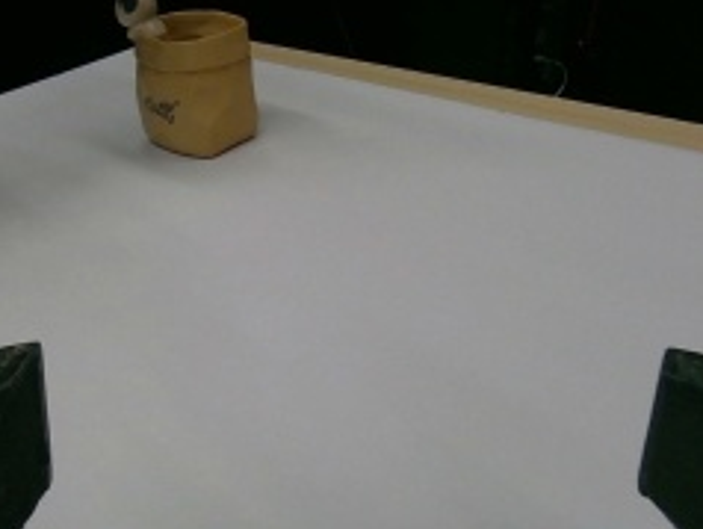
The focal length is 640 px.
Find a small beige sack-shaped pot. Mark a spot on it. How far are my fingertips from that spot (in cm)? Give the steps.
Where the fingertips would meet: pixel (329, 368), depth ~ 11.2 cm
Small beige sack-shaped pot: pixel (196, 75), depth ~ 40.0 cm
Ahead = object depth - fingertip depth = 40.0 - 11.2 = 28.8 cm
Right of the fingertips ~ -6.0 cm
Down from the fingertips ~ -16.2 cm
Total distance = sqrt(ahead**2 + right**2 + down**2) = sqrt(28.8**2 + (-6.0)**2 + (-16.2)**2) = 33.6 cm
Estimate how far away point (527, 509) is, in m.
0.20
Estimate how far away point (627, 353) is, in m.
0.25
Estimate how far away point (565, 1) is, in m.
1.59
